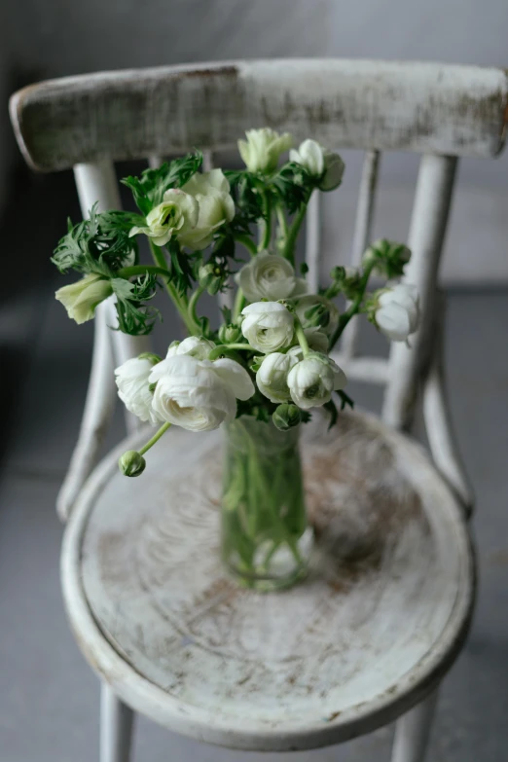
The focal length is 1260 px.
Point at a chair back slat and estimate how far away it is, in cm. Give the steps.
Pixel: (423, 280)
Opposite edges: (398, 426), (441, 156)
Size in the image = √((441 − 398)² + (426 − 156)²) = 273 px
Real size ≈ 27.7 cm
Depth = focal length × real size / size in the image = 1260 × 27.7 / 273 = 127.8 cm
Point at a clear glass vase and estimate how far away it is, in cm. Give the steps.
Pixel: (263, 505)
Opposite edges: (255, 419), (271, 589)
Size in the image = √((271 − 255)² + (589 − 419)²) = 171 px
Real size ≈ 15.8 cm
Depth = focal length × real size / size in the image = 1260 × 15.8 / 171 = 116.4 cm
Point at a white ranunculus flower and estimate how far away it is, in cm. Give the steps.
Pixel: (199, 391)
Opposite edges: (153, 397), (253, 385)
Size in the image = √((253 − 153)² + (397 − 385)²) = 101 px
Real size ≈ 7.3 cm
Depth = focal length × real size / size in the image = 1260 × 7.3 / 101 = 91.1 cm
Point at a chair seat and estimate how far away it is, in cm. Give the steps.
Pixel: (287, 635)
Opposite edges: (65, 599), (471, 582)
Size in the image = √((471 − 65)² + (599 − 582)²) = 406 px
Real size ≈ 39.1 cm
Depth = focal length × real size / size in the image = 1260 × 39.1 / 406 = 121.3 cm
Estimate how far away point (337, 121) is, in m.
1.23
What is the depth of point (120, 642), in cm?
116.9
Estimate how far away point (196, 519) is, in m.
1.30
